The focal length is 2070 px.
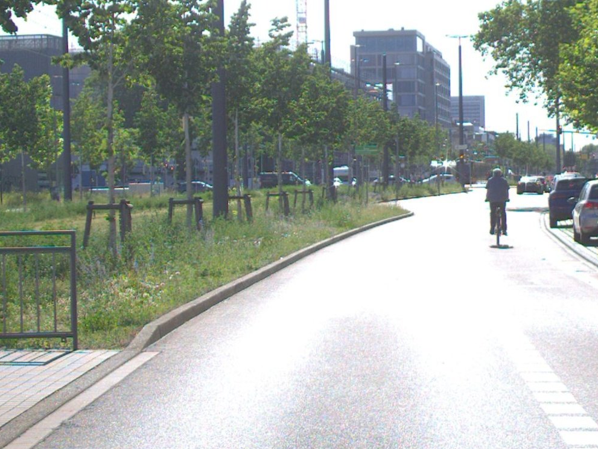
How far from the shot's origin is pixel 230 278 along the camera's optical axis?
2741 cm

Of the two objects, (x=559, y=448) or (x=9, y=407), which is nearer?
(x=559, y=448)

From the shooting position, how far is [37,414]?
12.6 metres

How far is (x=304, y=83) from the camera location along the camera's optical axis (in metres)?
61.4

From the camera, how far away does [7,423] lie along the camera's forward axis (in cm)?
1197

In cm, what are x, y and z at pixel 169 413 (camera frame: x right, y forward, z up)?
(-78, 1254, -113)

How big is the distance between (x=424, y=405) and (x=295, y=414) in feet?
3.22

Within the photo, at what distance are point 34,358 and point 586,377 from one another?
14.0 feet

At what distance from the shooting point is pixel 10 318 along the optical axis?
19010 millimetres

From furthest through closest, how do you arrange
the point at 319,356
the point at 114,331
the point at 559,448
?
the point at 114,331 → the point at 319,356 → the point at 559,448

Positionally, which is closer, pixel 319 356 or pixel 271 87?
pixel 319 356

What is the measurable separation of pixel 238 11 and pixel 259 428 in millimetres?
34177

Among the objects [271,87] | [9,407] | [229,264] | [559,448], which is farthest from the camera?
[271,87]

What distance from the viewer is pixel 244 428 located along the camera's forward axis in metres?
11.9

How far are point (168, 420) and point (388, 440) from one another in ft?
5.13

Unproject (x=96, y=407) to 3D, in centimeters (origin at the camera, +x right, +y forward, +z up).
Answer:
(-126, 1302, -113)

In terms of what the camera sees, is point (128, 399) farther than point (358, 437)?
Yes

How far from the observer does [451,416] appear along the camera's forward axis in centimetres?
1261

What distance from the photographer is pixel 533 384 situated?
14502 mm

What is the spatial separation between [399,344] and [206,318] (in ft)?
11.5

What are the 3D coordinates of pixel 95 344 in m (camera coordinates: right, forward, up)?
(-1.68, 17.26, -0.99)

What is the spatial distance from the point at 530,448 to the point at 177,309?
967 cm

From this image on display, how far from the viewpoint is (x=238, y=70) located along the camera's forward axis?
1794 inches
